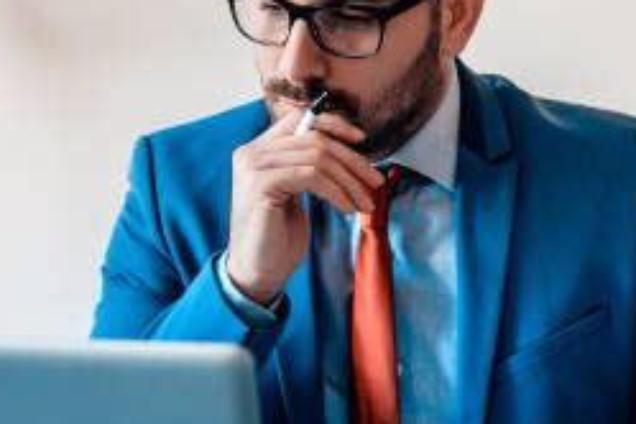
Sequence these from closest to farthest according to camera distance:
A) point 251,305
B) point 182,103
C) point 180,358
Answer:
1. point 180,358
2. point 251,305
3. point 182,103

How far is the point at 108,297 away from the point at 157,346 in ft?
2.60

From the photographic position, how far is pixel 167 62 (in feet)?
13.0

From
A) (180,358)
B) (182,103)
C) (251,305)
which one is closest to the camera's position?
(180,358)

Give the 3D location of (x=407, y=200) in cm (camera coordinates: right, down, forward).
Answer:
(10, -1, 172)

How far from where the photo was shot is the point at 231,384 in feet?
3.04

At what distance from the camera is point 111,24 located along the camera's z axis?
3.96 meters

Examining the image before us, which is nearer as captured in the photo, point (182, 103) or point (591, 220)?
point (591, 220)

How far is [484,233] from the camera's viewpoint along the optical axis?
1.66 m

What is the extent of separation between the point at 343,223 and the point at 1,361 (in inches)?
31.1

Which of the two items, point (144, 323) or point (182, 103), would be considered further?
point (182, 103)

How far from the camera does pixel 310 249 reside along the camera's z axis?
1.65m

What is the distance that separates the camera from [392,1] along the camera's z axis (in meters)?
1.61

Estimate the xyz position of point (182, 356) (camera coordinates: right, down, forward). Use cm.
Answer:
(-8, 9, 93)

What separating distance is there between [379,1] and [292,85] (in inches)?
5.0

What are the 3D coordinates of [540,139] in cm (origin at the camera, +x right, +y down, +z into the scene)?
(25, -8, 174)

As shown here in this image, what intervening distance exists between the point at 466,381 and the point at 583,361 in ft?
0.44

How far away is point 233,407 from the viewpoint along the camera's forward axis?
93cm

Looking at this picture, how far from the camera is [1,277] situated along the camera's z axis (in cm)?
402

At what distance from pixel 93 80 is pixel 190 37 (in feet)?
0.91

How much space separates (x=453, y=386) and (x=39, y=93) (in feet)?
8.25

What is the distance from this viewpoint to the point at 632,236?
1683mm

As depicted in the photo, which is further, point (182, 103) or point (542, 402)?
point (182, 103)
